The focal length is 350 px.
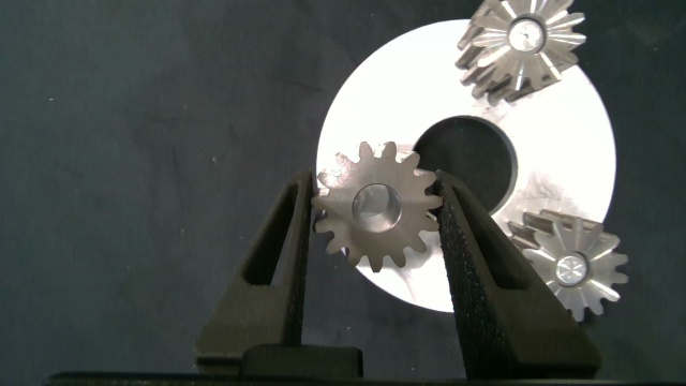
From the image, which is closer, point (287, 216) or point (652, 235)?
point (287, 216)

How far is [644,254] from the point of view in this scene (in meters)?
0.168

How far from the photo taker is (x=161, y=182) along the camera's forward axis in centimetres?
18.0

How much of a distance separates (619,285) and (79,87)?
0.291 meters

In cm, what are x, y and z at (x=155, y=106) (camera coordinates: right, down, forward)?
(-9.6, -4.4, 17.7)

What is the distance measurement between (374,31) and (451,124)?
0.059 m

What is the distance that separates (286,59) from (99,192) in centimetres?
12.1

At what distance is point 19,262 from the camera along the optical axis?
7.39 inches

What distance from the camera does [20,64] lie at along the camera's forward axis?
0.592ft

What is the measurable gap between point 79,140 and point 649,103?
284 millimetres

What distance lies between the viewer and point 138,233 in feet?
0.598

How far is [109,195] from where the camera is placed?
0.182 metres

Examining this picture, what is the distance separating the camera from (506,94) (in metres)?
0.142

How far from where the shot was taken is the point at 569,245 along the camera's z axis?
0.136 m

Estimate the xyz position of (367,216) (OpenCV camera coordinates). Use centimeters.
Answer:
(0.8, 0.8, 11.5)

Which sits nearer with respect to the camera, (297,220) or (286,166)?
(297,220)
